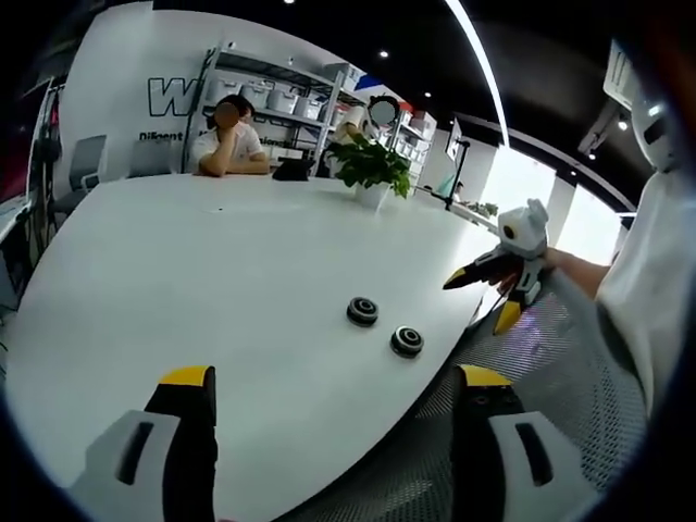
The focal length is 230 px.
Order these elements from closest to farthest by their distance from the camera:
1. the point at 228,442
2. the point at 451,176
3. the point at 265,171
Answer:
the point at 228,442, the point at 265,171, the point at 451,176

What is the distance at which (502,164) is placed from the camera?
163.34 inches

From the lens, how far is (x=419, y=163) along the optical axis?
4.491m

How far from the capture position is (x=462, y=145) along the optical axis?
1.834 m

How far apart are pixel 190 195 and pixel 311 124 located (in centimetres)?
227.9

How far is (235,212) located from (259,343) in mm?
432

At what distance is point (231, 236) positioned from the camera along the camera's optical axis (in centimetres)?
42.3

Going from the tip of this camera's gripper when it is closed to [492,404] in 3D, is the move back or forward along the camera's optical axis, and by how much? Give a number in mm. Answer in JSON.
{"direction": "back", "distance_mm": 50}

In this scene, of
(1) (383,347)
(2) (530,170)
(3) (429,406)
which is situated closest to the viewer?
(3) (429,406)

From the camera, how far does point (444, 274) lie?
537 millimetres

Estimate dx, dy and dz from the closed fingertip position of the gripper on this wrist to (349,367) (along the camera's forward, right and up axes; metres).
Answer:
(0.119, 0.003, -0.053)

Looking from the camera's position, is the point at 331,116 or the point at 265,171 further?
the point at 331,116

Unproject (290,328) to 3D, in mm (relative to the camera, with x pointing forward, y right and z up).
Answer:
(262, -63, -76)

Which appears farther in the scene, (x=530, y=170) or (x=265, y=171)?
(x=530, y=170)

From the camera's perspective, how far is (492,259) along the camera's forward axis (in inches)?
12.91

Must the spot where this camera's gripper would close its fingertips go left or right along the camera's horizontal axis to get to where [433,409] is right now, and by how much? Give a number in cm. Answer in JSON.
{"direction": "right", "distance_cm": 9.5}

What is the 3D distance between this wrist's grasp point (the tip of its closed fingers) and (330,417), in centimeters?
10.1

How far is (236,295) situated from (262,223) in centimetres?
27.8

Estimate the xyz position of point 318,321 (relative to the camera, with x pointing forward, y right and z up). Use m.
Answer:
(0.288, -0.032, -0.072)

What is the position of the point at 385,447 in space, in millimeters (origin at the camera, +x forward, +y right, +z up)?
(165, 40, -173)

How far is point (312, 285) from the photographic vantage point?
35.4 cm

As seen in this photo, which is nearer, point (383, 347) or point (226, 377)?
point (226, 377)

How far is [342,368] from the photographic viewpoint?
231 mm

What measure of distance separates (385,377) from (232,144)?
43.72 inches

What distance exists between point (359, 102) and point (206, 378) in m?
3.452

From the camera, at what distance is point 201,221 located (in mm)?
451

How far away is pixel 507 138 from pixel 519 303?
5.427 m
